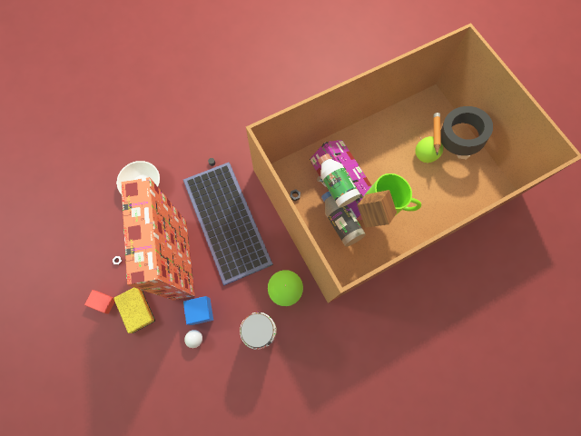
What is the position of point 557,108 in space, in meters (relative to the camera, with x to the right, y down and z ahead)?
(0.772, -0.316, 1.104)

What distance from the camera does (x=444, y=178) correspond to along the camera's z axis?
1029 mm

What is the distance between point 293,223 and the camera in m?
0.841

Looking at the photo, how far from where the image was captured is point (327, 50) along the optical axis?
115.2 cm

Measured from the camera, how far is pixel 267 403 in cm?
86.0

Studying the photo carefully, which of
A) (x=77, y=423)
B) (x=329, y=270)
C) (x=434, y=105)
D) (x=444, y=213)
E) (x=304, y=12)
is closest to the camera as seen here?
(x=329, y=270)

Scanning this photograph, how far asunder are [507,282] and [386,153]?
1.467ft

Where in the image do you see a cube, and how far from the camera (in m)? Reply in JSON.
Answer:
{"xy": [198, 311], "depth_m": 0.867}

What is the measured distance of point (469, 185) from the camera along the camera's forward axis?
102.4cm

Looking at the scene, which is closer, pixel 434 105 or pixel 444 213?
pixel 444 213

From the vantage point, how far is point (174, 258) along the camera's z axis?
0.796 meters

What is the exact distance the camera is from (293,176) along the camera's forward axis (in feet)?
3.357

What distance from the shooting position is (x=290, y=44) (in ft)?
3.793

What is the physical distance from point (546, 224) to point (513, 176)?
151 mm

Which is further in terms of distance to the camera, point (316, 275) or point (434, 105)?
point (434, 105)

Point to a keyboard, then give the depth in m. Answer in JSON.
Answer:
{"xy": [227, 223], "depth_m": 0.969}

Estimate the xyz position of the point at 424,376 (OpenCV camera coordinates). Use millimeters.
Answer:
(309, 365, 883)

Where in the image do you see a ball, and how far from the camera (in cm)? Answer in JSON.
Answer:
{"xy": [193, 339], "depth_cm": 86.1}

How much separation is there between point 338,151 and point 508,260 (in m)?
0.512

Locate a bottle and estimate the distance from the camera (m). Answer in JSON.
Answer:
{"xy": [338, 182], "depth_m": 0.863}

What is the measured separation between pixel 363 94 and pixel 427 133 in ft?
0.813
